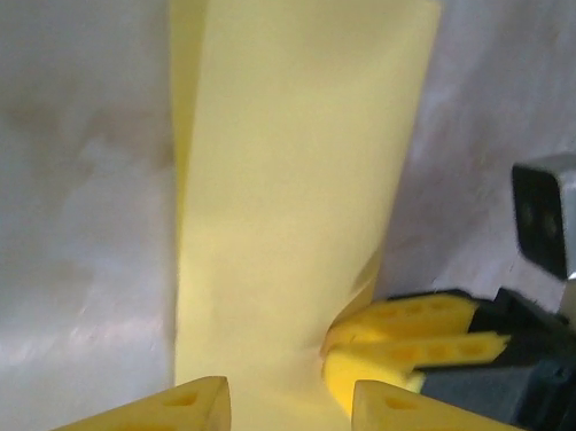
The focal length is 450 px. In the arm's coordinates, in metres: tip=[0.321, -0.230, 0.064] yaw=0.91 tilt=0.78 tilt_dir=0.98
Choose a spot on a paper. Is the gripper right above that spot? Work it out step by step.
Paper: pixel (310, 52)
Where the gripper would land: (165, 306)
Offset right in the picture ≈ 0.054 m
Offset up in the picture ≈ 0.066 m
Picture right, in the arm's axes = (cos(yaw), sin(yaw)) = (cos(0.91), sin(0.91)) = (0.614, 0.790)
Picture up, in the arm's axes = (-sin(yaw), cos(yaw)) = (-0.790, 0.614)
Move = offset right × picture right + offset up × picture up = 0.054 × (0.614, 0.790) + 0.066 × (-0.790, 0.614) = (-0.019, 0.083) m
Goal = tip + move = (0.321, -0.230) + (-0.019, 0.083) = (0.302, -0.147) m
Distance to move = √((-0.019)² + 0.083²) = 0.085 m
Lined up (within 0.02 m)? 0.085 ≥ 0.02, so no
